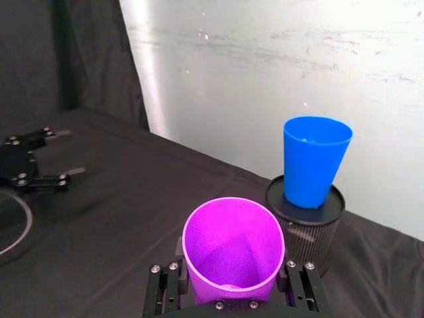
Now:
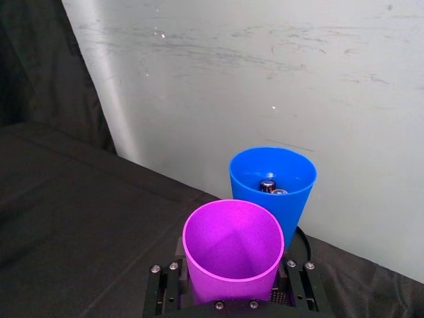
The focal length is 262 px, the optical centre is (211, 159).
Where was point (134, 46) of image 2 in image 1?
[178, 45]
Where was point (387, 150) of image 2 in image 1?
[412, 145]
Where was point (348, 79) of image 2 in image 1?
[377, 78]
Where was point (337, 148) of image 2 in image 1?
[363, 142]
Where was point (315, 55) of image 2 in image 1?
[347, 56]
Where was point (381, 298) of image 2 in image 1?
[401, 254]
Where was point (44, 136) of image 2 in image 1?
[99, 119]
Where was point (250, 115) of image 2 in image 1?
[282, 110]
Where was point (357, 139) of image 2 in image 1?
[383, 134]
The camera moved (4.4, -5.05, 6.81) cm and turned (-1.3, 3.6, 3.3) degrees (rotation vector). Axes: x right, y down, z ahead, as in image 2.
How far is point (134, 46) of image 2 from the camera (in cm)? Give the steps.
In image 1: (178, 45)
Lens distortion: small
Without the rotation = (178, 45) rotated by (1.3, -3.6, -3.3) degrees = (154, 39)
Shift in x = 154 − 134 = 20 px
Pixels from centre = 154 − 211 = -57 px
Depth = (focal length × move right − pixels from centre × move ahead) / shift = (262 × 4.4 − (-57) × 6.81) / 20 = (1152.8 − (-388.17)) / 20 = 1540.97 / 20 = 77.0 cm
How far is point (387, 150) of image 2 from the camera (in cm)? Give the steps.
In image 1: (412, 145)
Lens distortion: small
Without the rotation = (412, 145) rotated by (1.3, -3.6, -3.3) degrees = (386, 129)
Shift in y = 129 − 150 = -21 px
Pixels from centre = 129 − 159 = -30 px
Depth = (focal length × move down − pixels from centre × move ahead) / shift = (262 × (-5.05) − (-30) × 6.81) / (-21) = (-1323.1 − (-204.3)) / (-21) = -1118.8 / (-21) = 53.3 cm
